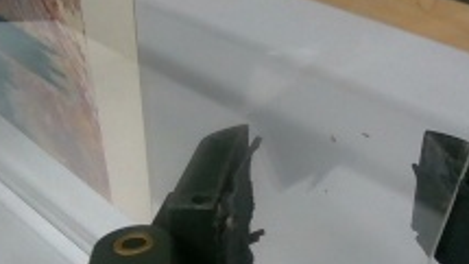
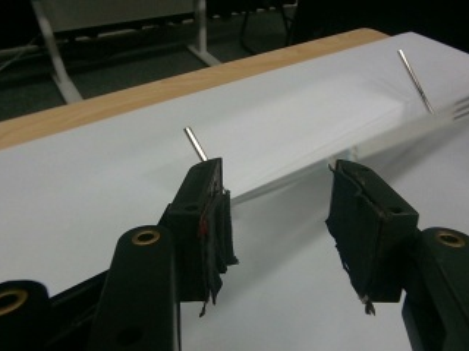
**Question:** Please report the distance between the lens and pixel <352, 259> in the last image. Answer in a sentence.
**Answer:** Its depth is about 8.3 cm.

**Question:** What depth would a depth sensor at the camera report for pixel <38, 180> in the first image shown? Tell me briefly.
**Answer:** 30.0 cm or so.

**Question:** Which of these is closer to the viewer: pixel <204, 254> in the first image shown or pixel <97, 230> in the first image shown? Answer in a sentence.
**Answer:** It looks like pixel <204, 254> in the first image shown is nearer.

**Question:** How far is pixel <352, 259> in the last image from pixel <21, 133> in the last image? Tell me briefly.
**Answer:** Around 36.2 cm, point to point.

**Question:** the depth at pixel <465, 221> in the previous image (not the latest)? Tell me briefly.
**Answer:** Depth: 8.0 cm.

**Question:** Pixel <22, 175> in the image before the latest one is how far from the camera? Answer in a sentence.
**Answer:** The camera is 30.5 cm from pixel <22, 175> in the image before the latest one.

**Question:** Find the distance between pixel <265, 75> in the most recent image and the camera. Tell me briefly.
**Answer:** Looks like 42.4 cm.

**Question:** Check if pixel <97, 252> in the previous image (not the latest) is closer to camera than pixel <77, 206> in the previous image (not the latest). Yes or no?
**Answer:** yes

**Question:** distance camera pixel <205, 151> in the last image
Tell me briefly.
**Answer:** Estimated at 30.4 cm.

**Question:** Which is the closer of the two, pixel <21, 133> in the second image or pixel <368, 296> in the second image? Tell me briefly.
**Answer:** Going with pixel <368, 296> in the second image.

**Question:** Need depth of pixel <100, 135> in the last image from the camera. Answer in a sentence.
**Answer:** The camera is 31.3 cm from pixel <100, 135> in the last image.

